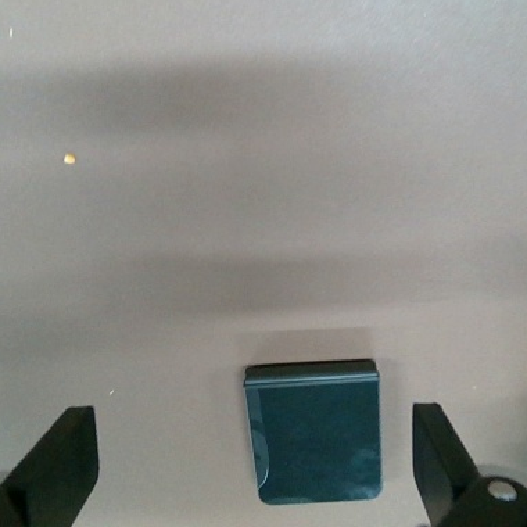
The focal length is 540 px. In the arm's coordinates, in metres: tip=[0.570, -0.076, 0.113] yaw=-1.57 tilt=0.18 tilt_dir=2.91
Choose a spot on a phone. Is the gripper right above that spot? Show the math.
Phone: at (316, 432)
Where the gripper would land: (275, 270)
Gap right in the picture ≈ 0.021 m
Gap up in the picture ≈ -0.092 m
Picture right, in the arm's axes = (cos(yaw), sin(yaw)) = (cos(-1.57), sin(-1.57)) = (0.001, -1.000)
Picture up, in the arm's axes = (-sin(yaw), cos(yaw)) = (1.000, 0.001)
Move = gap right × picture right + gap up × picture up = 0.021 × (0.001, -1.000) + (-0.092) × (1.000, 0.001) = (-0.092, -0.021) m
Target = tip + move = (0.570, -0.076) + (-0.092, -0.021) = (0.478, -0.097) m
Length of the move = √((-0.092)² + (-0.021)²) = 0.094 m
Lined up (within 0.02 m)? 0.094 ≥ 0.02, so no
